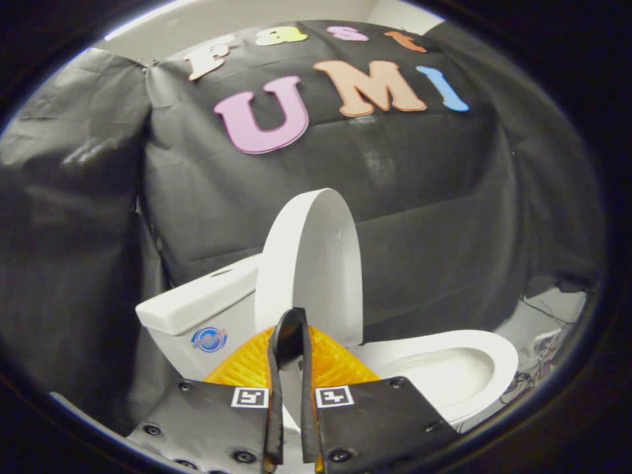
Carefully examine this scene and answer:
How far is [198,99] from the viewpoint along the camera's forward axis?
1.864 ft

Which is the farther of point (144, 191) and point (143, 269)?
point (144, 191)

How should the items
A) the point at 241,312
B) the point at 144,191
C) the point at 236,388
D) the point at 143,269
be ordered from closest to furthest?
the point at 236,388 → the point at 241,312 → the point at 143,269 → the point at 144,191

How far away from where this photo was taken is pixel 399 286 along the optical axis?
66.9 centimetres

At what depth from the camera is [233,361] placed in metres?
0.085

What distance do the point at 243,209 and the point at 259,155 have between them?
0.202m

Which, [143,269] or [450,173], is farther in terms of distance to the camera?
[450,173]

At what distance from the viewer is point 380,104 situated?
55.0 centimetres

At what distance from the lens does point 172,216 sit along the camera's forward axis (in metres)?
0.609

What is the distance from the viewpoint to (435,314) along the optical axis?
68.5 centimetres

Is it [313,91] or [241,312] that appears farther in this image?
[313,91]

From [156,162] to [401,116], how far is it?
0.878 metres

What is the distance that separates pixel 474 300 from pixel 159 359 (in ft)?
3.574

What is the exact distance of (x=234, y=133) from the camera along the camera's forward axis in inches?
23.56

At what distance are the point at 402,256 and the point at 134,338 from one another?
0.806 m

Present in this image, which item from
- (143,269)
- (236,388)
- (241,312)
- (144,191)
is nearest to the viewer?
(236,388)

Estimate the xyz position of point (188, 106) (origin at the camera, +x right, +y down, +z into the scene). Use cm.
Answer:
(-47.1, -59.8, 57.3)

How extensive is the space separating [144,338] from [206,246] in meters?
0.388

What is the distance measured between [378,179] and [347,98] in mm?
323

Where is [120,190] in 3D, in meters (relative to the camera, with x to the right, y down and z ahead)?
(-0.592, -0.177, 0.439)

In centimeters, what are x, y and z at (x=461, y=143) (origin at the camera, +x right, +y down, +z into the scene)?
(55.6, -40.2, 59.2)

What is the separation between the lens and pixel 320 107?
56.3 cm

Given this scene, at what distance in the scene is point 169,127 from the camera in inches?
22.85
